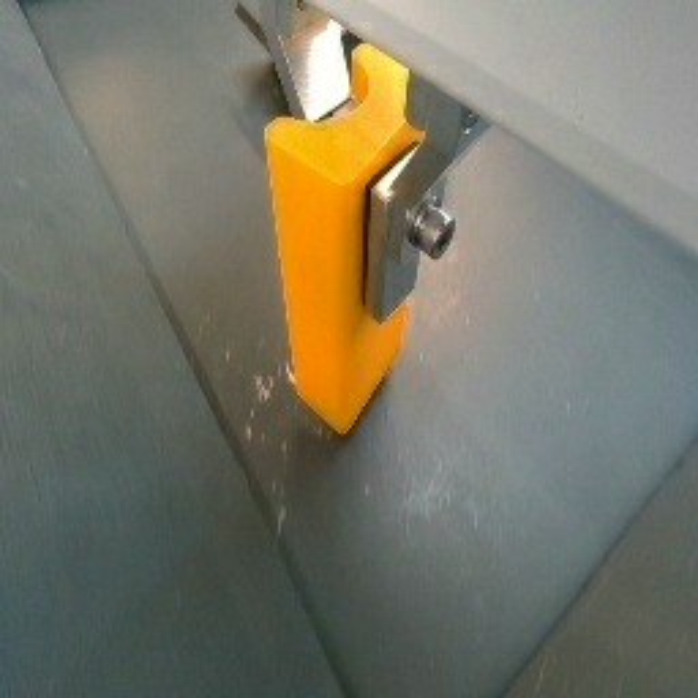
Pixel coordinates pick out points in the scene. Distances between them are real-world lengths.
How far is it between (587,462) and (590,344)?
5.2 centimetres

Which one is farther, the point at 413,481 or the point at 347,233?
the point at 413,481

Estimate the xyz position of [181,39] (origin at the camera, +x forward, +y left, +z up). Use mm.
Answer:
(338, 128, 186)

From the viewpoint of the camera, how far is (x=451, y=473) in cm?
19.1

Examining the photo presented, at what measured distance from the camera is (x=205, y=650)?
4.89 inches

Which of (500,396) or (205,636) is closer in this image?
(205,636)

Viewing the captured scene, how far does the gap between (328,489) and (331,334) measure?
61mm

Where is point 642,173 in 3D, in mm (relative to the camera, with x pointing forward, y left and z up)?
(62, -44, 19)

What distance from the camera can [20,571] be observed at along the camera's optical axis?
4.22 inches

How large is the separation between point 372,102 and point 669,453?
0.186m

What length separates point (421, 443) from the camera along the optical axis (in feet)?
0.646

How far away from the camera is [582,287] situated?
240 millimetres

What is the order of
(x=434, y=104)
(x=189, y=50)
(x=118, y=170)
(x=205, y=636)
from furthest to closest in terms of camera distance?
(x=189, y=50)
(x=118, y=170)
(x=205, y=636)
(x=434, y=104)

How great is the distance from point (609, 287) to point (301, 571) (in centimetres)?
20.5

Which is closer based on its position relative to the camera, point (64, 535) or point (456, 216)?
point (64, 535)

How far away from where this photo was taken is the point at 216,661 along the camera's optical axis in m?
0.125

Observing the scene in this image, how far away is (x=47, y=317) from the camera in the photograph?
16.1 centimetres

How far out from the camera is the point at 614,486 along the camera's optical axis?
0.190 metres

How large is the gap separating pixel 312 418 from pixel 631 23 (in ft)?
0.539

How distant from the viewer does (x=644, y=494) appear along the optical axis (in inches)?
7.45

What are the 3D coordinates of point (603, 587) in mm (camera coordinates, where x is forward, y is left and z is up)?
(160, -100, -68)

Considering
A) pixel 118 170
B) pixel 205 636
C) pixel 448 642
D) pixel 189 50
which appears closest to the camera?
pixel 205 636

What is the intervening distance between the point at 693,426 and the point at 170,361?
249 millimetres
